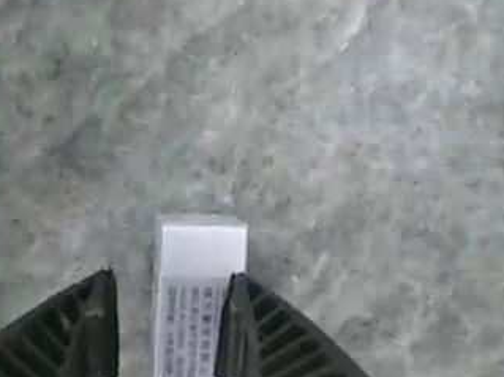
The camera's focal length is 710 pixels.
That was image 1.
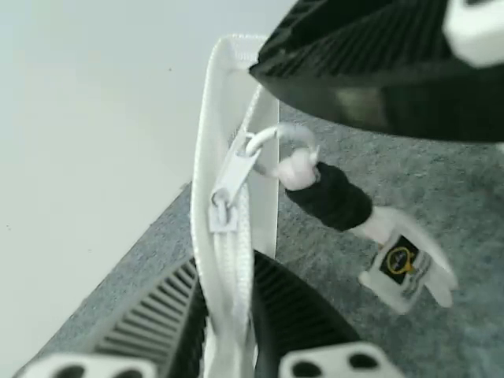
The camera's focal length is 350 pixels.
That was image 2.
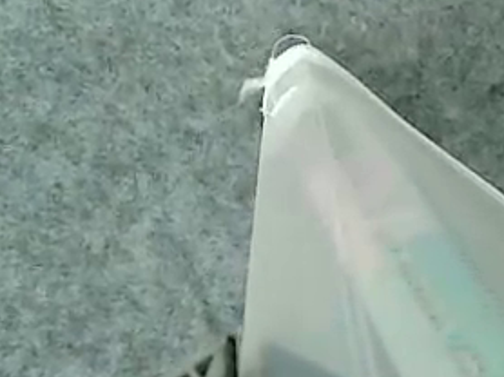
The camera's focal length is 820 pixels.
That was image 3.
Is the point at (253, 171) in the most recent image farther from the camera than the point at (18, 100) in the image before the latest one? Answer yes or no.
no
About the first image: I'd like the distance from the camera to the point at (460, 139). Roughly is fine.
0.14 m
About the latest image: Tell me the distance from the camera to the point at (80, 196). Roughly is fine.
0.26 m
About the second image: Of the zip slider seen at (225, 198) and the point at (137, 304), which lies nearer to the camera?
the point at (137, 304)
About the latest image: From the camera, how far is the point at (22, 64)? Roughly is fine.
0.26 m
